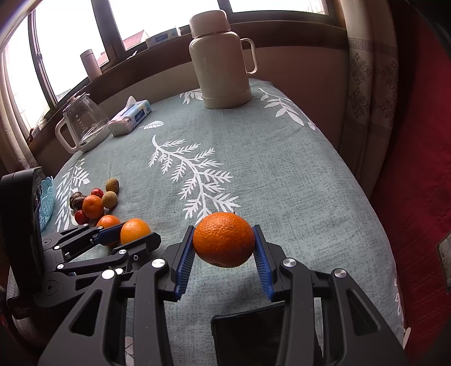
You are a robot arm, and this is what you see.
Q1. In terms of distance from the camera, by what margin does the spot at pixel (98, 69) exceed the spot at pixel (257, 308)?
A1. 0.362 meters

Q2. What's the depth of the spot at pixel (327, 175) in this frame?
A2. 0.180 meters

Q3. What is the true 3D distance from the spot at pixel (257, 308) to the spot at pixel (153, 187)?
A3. 0.209 meters

